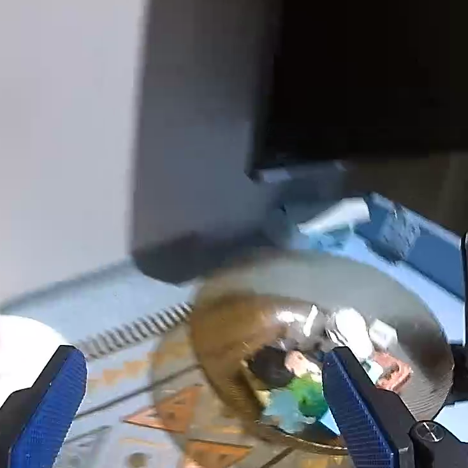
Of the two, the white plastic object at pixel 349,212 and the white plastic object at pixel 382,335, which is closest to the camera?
the white plastic object at pixel 382,335
